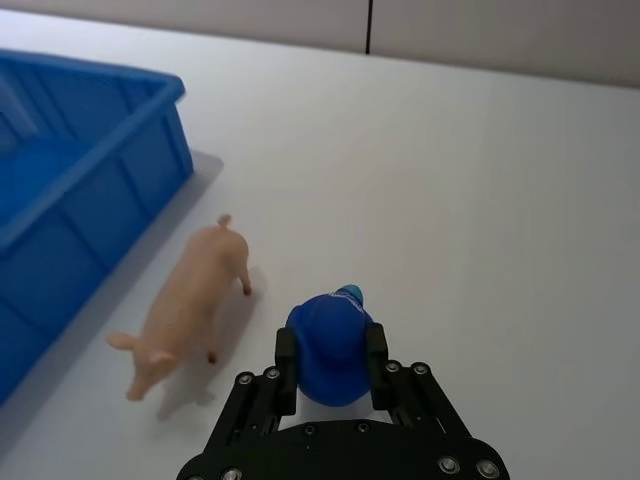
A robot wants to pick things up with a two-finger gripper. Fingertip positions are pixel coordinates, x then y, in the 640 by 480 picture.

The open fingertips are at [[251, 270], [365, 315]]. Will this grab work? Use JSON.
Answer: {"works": false, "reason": "finger_hits_object"}

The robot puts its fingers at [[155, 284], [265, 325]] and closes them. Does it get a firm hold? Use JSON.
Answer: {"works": true}

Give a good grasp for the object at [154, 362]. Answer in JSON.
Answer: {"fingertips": [[147, 293], [268, 319]]}

